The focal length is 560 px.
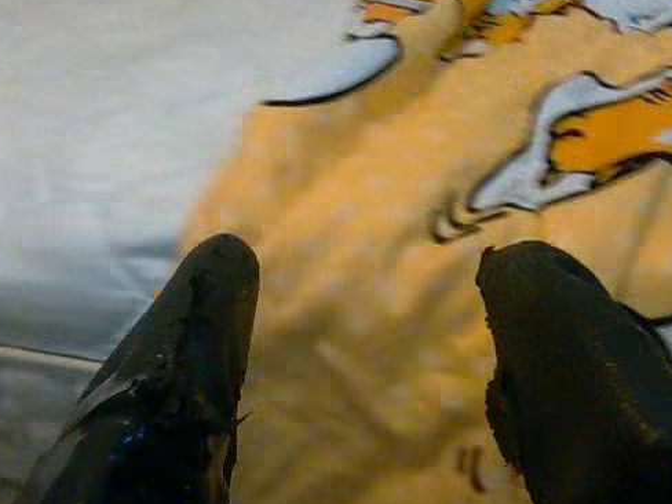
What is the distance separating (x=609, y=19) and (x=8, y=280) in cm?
54.2

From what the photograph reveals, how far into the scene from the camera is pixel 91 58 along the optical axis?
0.547 metres

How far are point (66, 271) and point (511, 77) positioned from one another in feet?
1.144

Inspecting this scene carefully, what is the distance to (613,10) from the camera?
514mm

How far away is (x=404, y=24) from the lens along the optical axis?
1.373ft

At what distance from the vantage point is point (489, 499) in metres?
0.320

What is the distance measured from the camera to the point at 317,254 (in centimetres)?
31.6

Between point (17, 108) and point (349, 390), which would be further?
point (17, 108)

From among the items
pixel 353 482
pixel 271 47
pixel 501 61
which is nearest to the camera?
pixel 353 482

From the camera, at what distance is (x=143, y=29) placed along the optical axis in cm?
59.3

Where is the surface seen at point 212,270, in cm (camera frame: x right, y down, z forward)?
(-1.9, 0.3, 8.4)

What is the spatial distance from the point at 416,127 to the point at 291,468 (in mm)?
241

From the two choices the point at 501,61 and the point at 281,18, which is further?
the point at 281,18

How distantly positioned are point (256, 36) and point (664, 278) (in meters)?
0.439

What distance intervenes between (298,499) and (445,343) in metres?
0.169

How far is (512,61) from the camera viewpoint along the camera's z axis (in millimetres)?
440

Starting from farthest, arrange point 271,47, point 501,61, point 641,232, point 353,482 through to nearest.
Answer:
point 271,47 → point 501,61 → point 353,482 → point 641,232

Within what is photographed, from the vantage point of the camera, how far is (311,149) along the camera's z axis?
1.173ft

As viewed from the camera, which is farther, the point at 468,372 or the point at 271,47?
the point at 271,47

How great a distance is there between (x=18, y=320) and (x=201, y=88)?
23.9cm

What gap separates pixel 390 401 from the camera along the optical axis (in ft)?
1.066

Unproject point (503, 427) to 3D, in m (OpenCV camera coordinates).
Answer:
(0.027, 0.029, 0.093)

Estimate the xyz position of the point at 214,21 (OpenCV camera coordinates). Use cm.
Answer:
(-13.5, -25.4, 59.7)
